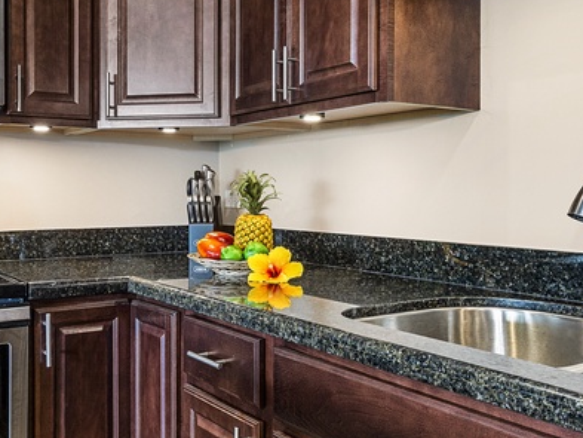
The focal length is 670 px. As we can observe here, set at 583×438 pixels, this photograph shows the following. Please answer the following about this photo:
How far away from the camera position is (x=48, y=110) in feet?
7.41

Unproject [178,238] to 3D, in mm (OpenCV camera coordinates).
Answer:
(-490, 80, 2874)

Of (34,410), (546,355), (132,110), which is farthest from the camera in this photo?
(132,110)

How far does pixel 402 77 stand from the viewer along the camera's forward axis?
175cm

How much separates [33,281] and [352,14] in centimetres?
118

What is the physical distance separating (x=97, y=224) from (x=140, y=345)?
31.4 inches

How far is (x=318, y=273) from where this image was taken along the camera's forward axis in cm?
218

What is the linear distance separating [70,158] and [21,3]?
2.11 feet

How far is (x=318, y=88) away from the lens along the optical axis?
1.91 meters

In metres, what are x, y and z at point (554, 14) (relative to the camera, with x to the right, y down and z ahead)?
(0.65, -0.52, 1.71)

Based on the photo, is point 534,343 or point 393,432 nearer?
point 393,432

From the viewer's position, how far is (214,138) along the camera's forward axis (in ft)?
9.56

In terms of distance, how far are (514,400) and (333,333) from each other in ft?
1.32

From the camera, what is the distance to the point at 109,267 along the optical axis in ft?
7.49

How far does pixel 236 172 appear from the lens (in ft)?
9.47

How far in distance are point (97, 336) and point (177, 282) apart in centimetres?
32

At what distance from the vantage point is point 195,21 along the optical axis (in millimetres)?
2324

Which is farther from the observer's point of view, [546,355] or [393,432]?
[546,355]

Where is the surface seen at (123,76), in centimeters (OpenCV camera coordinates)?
(-60, -51, 236)

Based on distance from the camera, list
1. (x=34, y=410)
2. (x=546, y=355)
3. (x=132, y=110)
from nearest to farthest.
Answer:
(x=546, y=355) < (x=34, y=410) < (x=132, y=110)

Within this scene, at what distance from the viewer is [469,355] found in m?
1.12

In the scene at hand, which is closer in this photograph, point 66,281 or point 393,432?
point 393,432

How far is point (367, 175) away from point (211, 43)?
710mm
